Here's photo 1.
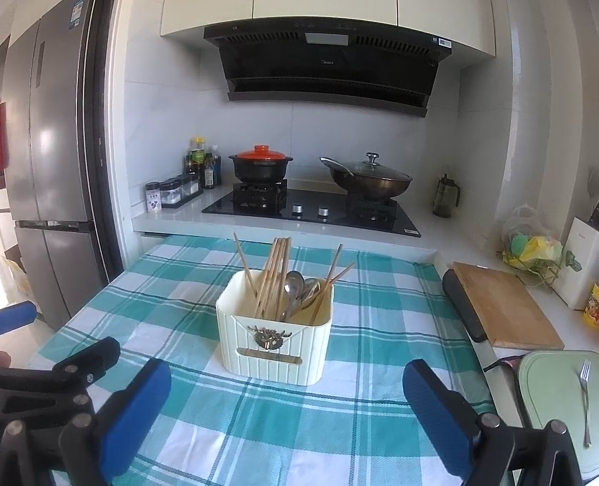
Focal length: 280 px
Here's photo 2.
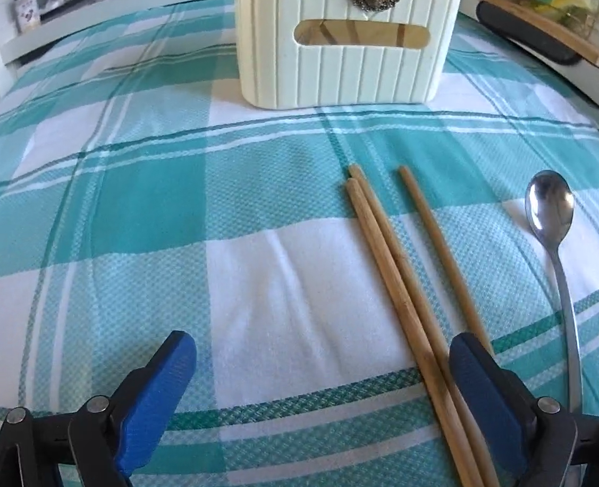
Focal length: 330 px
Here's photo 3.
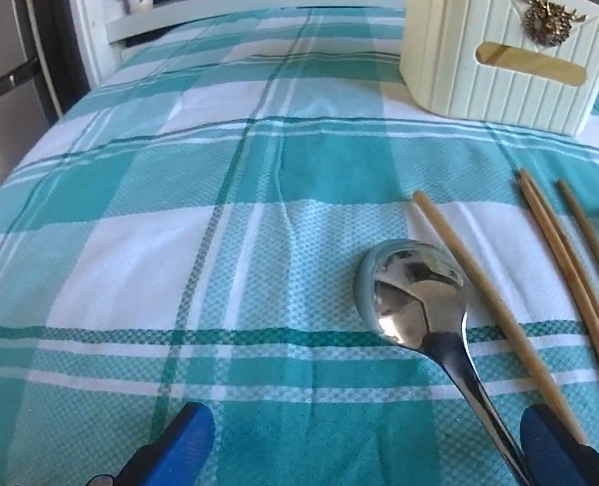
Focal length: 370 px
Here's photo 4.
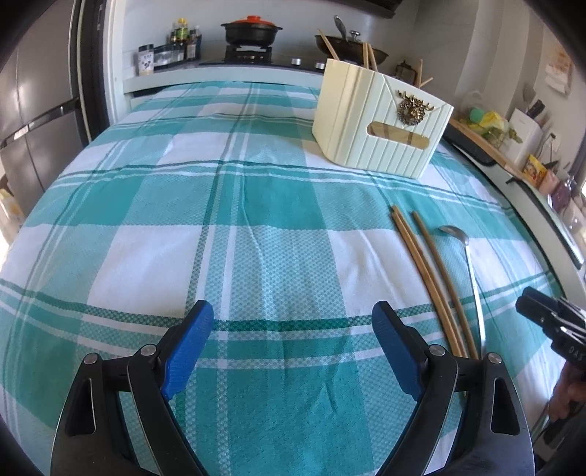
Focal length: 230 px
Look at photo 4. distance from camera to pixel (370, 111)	20.7 cm
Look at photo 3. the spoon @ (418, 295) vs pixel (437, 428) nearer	pixel (437, 428)
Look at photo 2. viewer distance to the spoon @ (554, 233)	14.8 cm
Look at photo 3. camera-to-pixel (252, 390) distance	11.9 cm
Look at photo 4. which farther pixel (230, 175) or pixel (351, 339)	pixel (230, 175)
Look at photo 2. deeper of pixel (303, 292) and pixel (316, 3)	pixel (316, 3)
